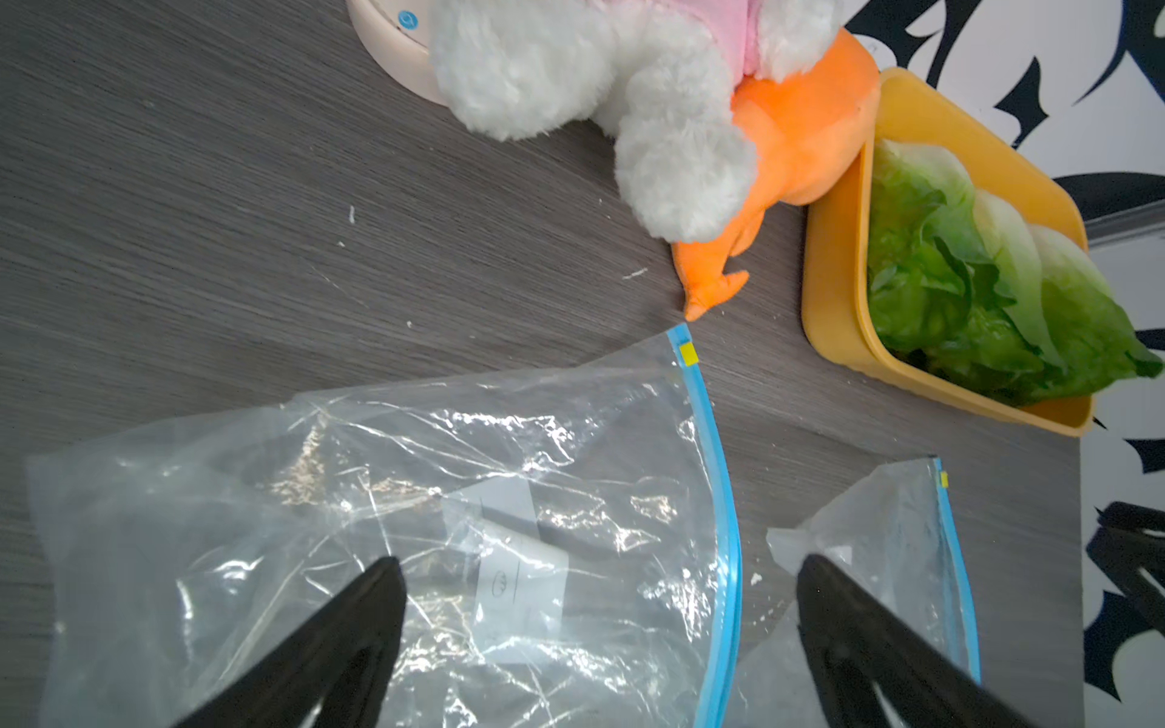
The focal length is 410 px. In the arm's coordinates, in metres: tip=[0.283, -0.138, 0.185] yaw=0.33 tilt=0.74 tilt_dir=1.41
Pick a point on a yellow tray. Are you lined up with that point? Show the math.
Yellow tray: at (832, 302)
Spot straight below the gripper: (483, 483)
Gap right in the image ≈ 0.254 m
Gap up in the image ≈ 0.121 m
Image right, in the arm's axes = (cos(yaw), sin(yaw)) = (cos(0.33), sin(0.33)) = (0.946, 0.324)
Image up, in the arm's axes = (-sin(yaw), cos(yaw)) = (-0.324, 0.946)
Move = gap right × image right + gap up × image up = 0.254 × (0.946, 0.324) + 0.121 × (-0.324, 0.946) = (0.201, 0.197) m
Target = tip + move = (0.283, -0.138) + (0.201, 0.197) = (0.484, 0.059) m
Distance to move = √(0.201² + 0.197²) = 0.281 m
Lined up (within 0.02 m)? 0.281 ≥ 0.02, so no
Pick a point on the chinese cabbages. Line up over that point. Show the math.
Chinese cabbages: at (945, 284)
Spot straight below the gripper: (483, 483)
Gap right in the image ≈ 0.291 m
Gap up in the image ≈ 0.122 m
Image right, in the arm's axes = (cos(yaw), sin(yaw)) = (cos(0.33), sin(0.33)) = (0.946, 0.324)
Image up, in the arm's axes = (-sin(yaw), cos(yaw)) = (-0.324, 0.946)
Move = gap right × image right + gap up × image up = 0.291 × (0.946, 0.324) + 0.122 × (-0.324, 0.946) = (0.236, 0.210) m
Target = tip + move = (0.283, -0.138) + (0.236, 0.210) = (0.519, 0.072) m
Distance to move = √(0.236² + 0.210²) = 0.316 m
Lined up before moving (within 0.02 m)? 0.316 ≥ 0.02, so no
